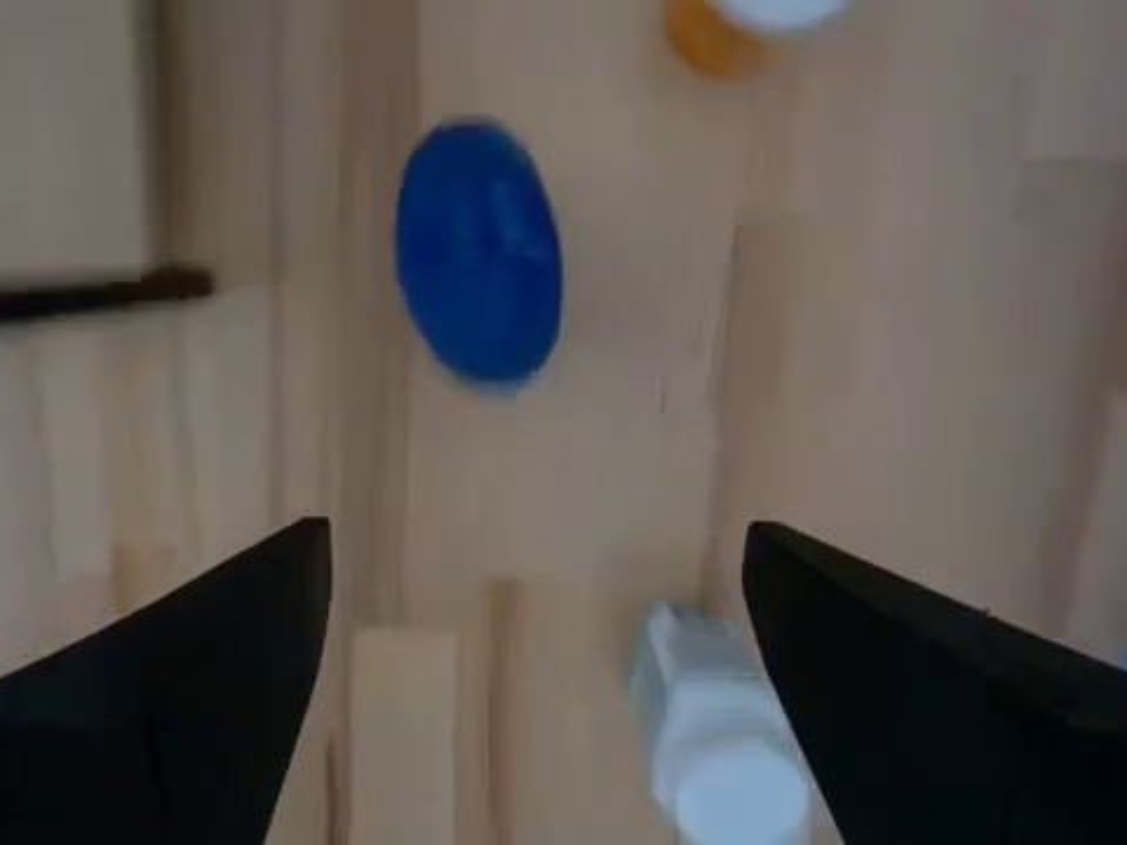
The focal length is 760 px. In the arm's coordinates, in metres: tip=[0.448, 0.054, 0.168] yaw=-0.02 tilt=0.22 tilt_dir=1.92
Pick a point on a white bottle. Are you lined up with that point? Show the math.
White bottle: at (731, 787)
Spot straight below the gripper: (550, 414)
Gap right in the picture: about 0.053 m
Gap up in the picture: about -0.097 m
Picture right, in the arm's axes = (cos(yaw), sin(yaw)) = (cos(-0.02), sin(-0.02)) = (1.000, -0.020)
Picture up, in the arm's axes = (-sin(yaw), cos(yaw)) = (0.020, 1.000)
Move = gap right * picture right + gap up * picture up = 0.053 * (1.000, -0.020) + (-0.097) * (0.020, 1.000) = (0.051, -0.098) m
Target = tip + move = (0.448, 0.054) + (0.051, -0.098) = (0.499, -0.044) m
Distance to move = sqrt(0.051^2 + (-0.098)^2) = 0.110 m
Lined up (within 0.02 m)? 0.110 >= 0.02, so no
